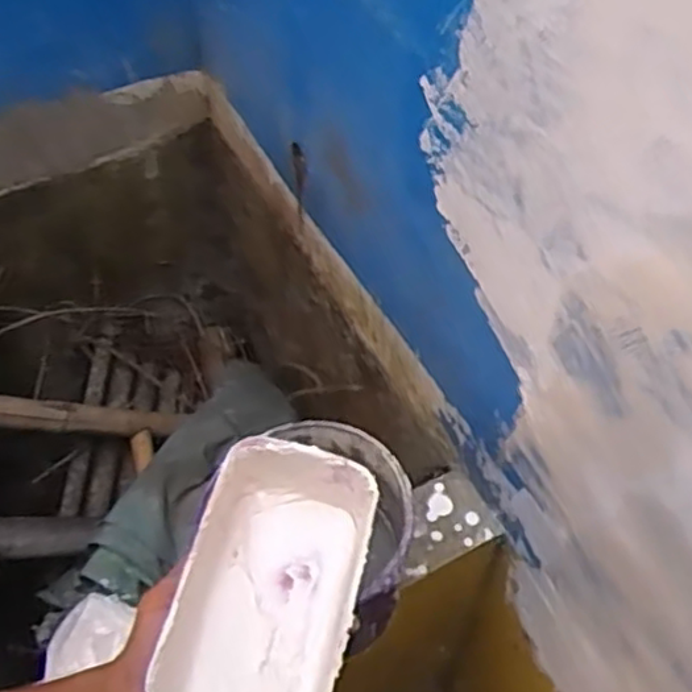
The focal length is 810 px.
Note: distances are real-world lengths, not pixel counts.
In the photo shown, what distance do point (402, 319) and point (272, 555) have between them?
1.495 feet

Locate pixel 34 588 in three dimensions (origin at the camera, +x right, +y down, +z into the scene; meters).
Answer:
(-0.506, 0.394, 1.324)

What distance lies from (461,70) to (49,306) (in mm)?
983

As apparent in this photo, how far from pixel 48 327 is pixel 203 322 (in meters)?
0.37

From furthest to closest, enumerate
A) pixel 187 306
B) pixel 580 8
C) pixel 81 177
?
1. pixel 187 306
2. pixel 81 177
3. pixel 580 8

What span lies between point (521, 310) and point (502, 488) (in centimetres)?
27.3

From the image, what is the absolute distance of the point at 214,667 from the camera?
1.757ft

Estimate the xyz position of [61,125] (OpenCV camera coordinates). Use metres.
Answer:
(-0.442, -0.342, 1.241)

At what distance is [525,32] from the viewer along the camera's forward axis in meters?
0.53

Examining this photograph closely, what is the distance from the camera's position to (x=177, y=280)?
167.9cm

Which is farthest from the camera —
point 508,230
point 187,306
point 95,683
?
point 187,306

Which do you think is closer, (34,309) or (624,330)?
(624,330)

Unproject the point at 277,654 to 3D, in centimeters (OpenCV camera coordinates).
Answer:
(-4.7, 21.0, 56.2)

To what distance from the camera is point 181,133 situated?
134.8 centimetres

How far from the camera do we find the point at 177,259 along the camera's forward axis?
5.395 feet

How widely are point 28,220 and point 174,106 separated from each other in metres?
0.30

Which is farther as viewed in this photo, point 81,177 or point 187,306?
point 187,306

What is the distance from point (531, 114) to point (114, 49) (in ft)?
2.72

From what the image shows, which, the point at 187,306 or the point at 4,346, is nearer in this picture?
the point at 4,346

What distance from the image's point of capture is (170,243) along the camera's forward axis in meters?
1.63

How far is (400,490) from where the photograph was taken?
30.67 inches

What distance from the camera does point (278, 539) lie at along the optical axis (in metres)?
0.61

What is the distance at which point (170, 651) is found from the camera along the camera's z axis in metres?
0.50
